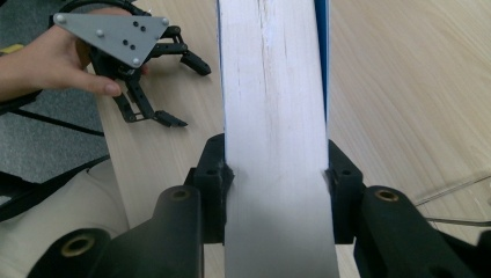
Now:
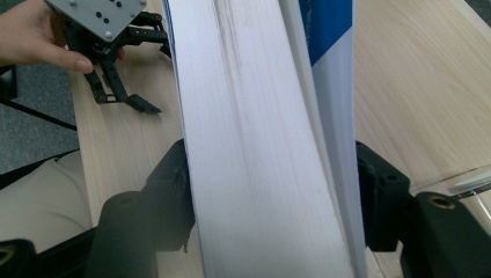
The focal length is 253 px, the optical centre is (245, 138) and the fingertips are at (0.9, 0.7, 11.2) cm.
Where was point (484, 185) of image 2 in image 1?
out of view
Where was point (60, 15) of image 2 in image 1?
[87, 44]
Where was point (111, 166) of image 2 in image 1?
[143, 179]
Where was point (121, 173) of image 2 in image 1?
[152, 183]
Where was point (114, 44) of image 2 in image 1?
[140, 67]
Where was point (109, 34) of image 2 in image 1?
[137, 60]
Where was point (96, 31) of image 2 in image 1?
[124, 59]
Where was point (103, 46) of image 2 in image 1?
[129, 68]
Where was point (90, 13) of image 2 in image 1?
[118, 42]
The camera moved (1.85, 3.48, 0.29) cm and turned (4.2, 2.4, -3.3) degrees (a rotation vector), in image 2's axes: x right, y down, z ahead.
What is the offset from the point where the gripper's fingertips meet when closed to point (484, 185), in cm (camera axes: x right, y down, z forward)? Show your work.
Match in image 1: out of view, so can't triangulate
Depth by eye ~ 15.1 cm
Right of the camera ~ 14.5 cm
Down from the camera ~ 2.9 cm
From the fingertips = (right, down, depth) - fingertips = (14.5, 2.9, 15.1) - (0.9, 0.7, 11.2) = (13.6, 2.2, 3.9) cm
Would closing now pinch that exact spot? no
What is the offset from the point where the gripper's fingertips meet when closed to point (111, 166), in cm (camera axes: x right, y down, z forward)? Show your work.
Match in image 1: (143, 179)
Lens distortion: small
Without the rotation = (143, 179) rotated by (-4.2, -2.4, 3.3) degrees = (126, 193)
Shift in y = 193 - 166 = 27 px
Pixels from centre = 193 - 138 = 55 px
Depth = (focal length * move down - pixels from centre * move ahead) / shift = (253 * 3.48 - 55 * 0.29) / 27 = (880.44 - 15.95) / 27 = 864.49 / 27 = 32.0 cm
Right of the camera = (x - centre x) * depth / focal length = (111 - 245) * 32.0 / 253 = -16.9 cm
Down from the camera = (y - centre y) * depth / focal length = (166 - 138) * 32.0 / 253 = 3.5 cm
From the fingertips = (right, down, depth) - fingertips = (-16.9, 3.5, 32.0) - (0.9, 0.7, 11.2) = (-17.8, 2.8, 20.8) cm
Would closing now pinch that exact spot? no
